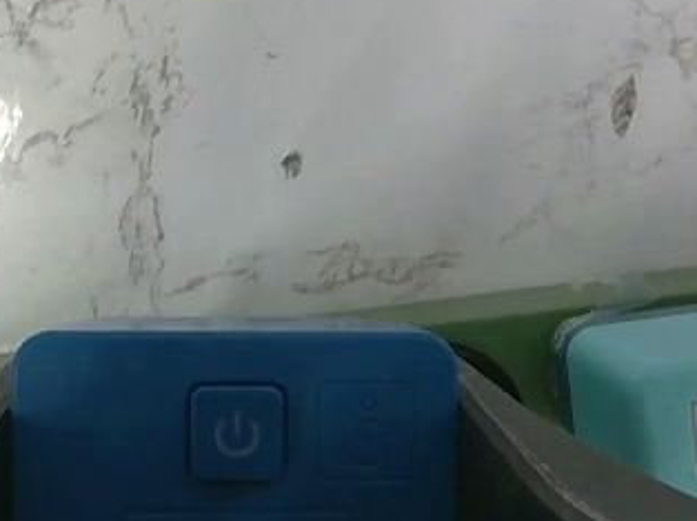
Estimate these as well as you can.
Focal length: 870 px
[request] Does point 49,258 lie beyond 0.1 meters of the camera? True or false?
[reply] true
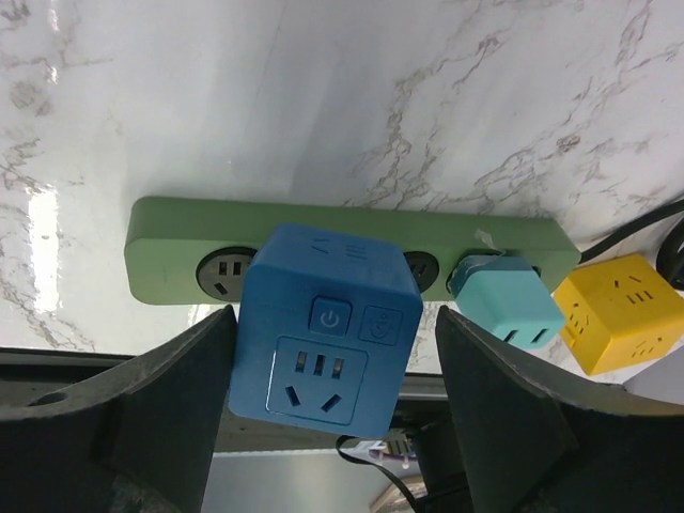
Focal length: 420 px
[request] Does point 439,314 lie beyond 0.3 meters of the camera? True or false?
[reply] false
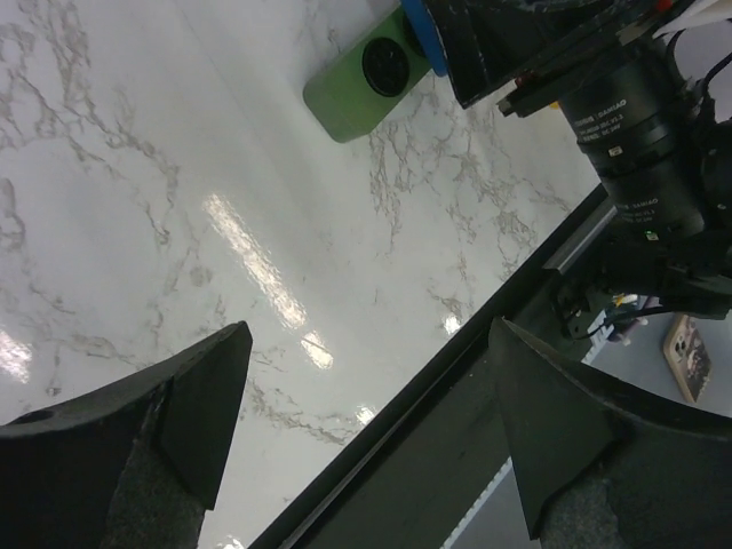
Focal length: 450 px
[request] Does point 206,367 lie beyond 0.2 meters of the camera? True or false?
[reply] false
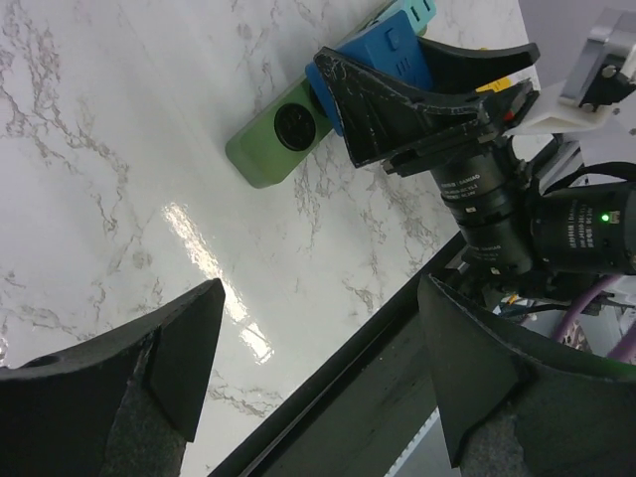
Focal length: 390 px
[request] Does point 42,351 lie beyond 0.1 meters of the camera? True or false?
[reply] true
